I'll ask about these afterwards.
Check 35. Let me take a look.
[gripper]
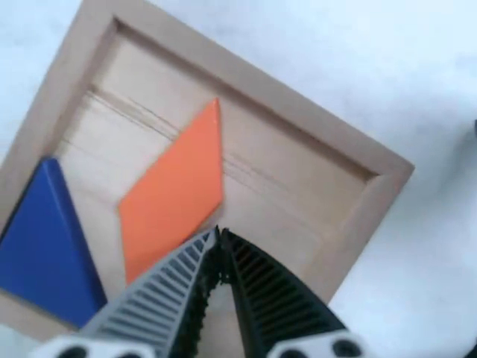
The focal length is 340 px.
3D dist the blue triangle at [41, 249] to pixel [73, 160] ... 3.4 cm.
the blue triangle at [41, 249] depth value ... 11.9 cm.
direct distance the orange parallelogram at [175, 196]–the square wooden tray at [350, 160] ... 6.3 cm.
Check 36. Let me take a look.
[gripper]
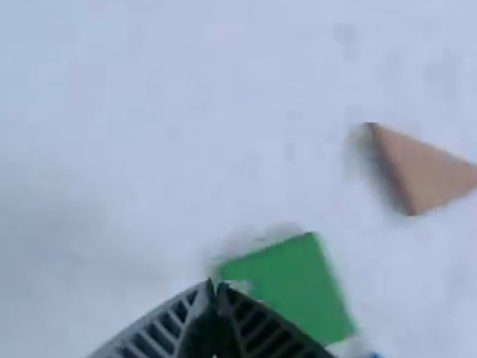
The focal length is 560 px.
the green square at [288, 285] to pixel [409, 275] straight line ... 4.3 cm.
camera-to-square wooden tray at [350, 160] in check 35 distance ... 11.6 cm.
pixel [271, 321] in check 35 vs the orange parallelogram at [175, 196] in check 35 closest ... Pixel [271, 321] in check 35.
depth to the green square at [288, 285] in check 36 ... 17.9 cm.
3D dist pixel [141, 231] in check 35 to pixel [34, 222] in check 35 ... 3.6 cm.
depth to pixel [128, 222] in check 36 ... 18.7 cm.
